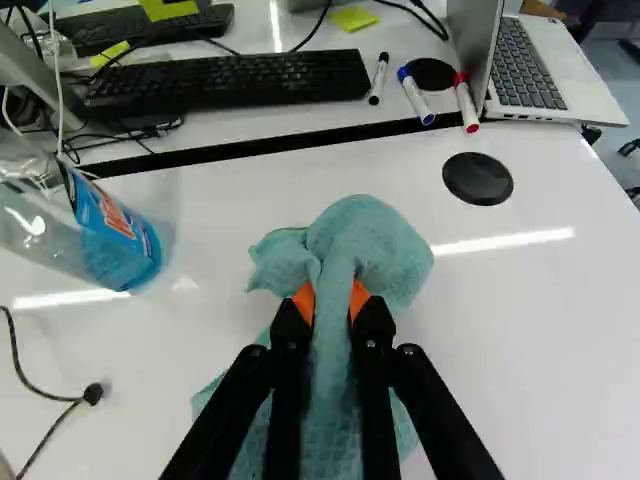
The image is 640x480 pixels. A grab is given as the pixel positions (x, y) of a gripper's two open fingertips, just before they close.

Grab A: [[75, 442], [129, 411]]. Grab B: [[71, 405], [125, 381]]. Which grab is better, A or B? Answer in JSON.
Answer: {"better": "B", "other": "misses"}

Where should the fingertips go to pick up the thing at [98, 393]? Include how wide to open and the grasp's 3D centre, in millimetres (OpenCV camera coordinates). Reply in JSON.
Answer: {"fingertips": [[80, 400], [116, 386]], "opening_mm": 36, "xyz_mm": [-218, 136, 219]}

